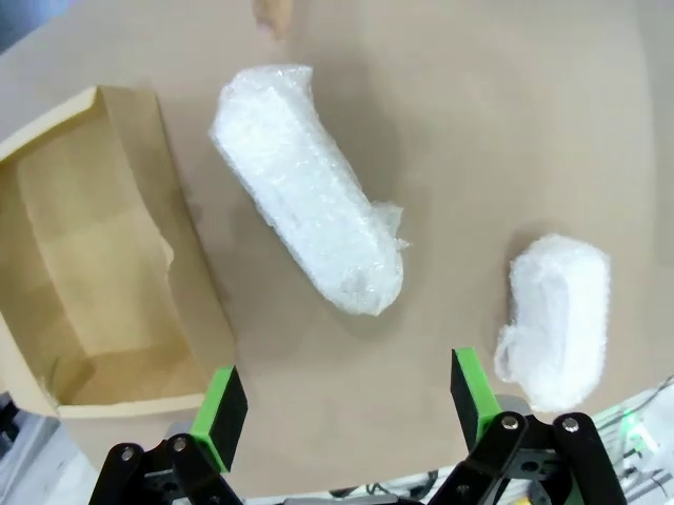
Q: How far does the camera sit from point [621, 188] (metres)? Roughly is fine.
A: about 0.31 metres
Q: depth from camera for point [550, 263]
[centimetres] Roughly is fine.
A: about 26 centimetres
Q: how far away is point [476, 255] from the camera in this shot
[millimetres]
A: about 328 millimetres
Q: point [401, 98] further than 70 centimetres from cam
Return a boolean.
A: false
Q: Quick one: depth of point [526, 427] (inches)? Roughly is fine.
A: about 4 inches
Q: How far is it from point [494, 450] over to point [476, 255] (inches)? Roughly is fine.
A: about 10 inches
